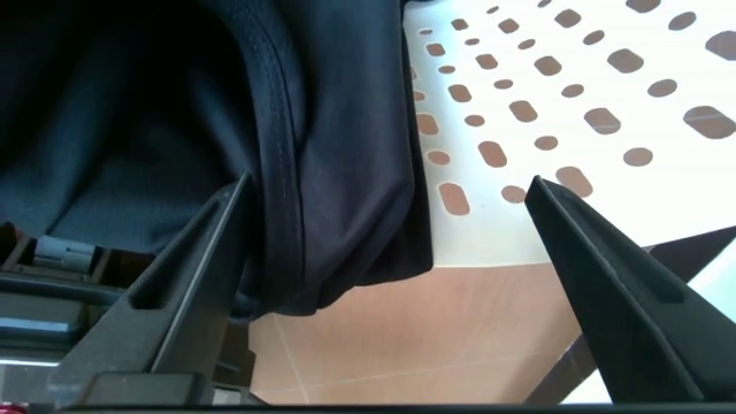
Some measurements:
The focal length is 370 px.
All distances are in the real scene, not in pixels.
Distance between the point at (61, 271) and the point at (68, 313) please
70 mm.
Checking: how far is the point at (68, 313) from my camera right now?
316 mm.
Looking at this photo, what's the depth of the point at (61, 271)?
363 mm.
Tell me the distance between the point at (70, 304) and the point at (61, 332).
25 mm.
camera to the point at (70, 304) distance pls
323 mm.
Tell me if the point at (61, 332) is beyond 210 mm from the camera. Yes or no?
Yes.
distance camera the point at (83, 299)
336 mm.
